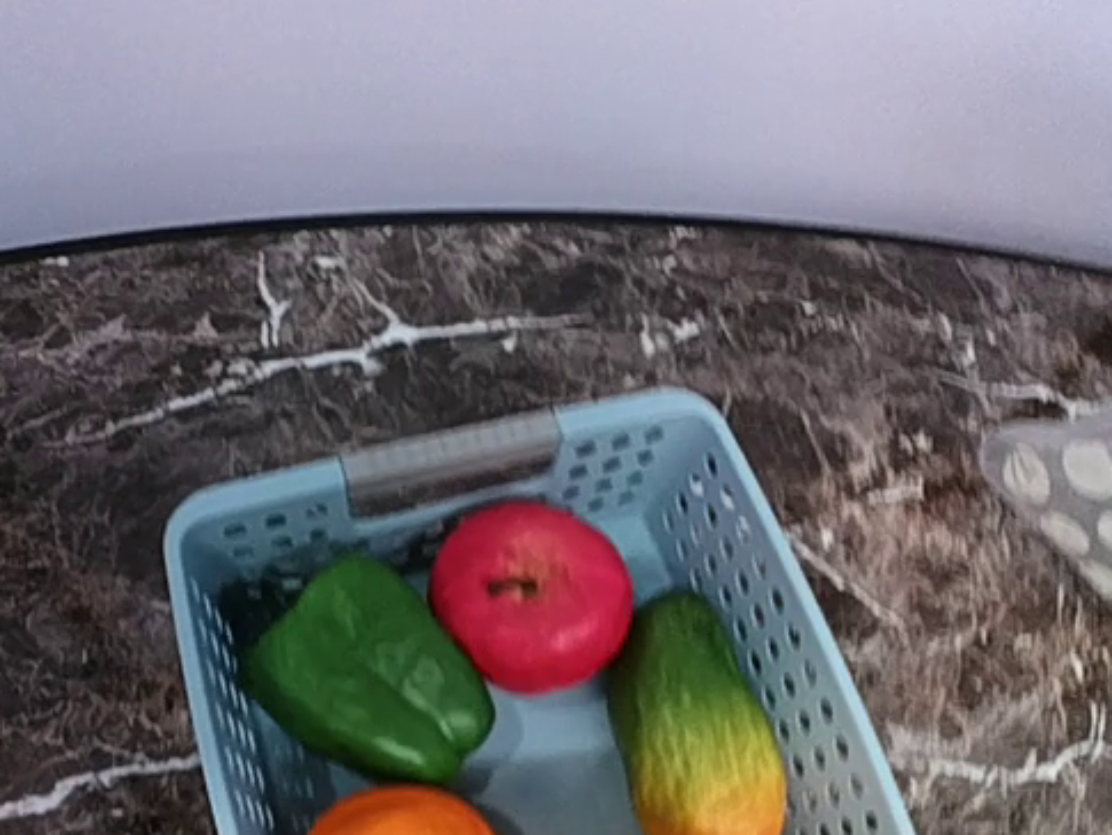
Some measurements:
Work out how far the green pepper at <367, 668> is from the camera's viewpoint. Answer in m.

0.26 m.

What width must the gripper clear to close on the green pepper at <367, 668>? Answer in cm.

8 cm.

